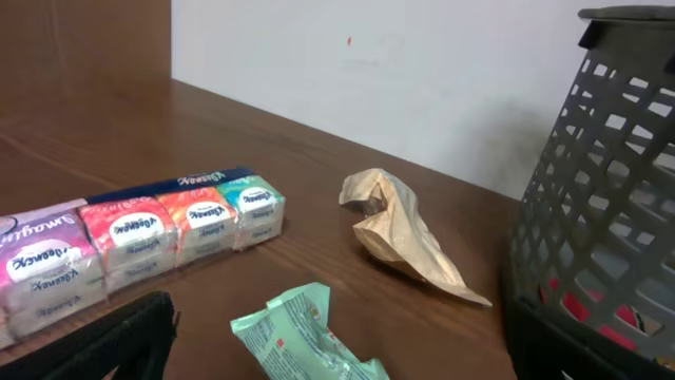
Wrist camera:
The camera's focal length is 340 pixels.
The distance from the camera to the surface at (553,53) comes out to 19 in.
The distance from the camera to the surface at (407,205) comes out to 17 in.
The distance from the camera to the surface at (256,83) comes out to 26 in.
The distance from the camera to the surface at (34,152) comes out to 16 in.
The distance from the camera to the surface at (359,93) comes out to 24 in.
The distance from the camera to the surface at (599,57) comes out to 11 in.
Measured from the camera, the surface at (124,240) is 10 in away.
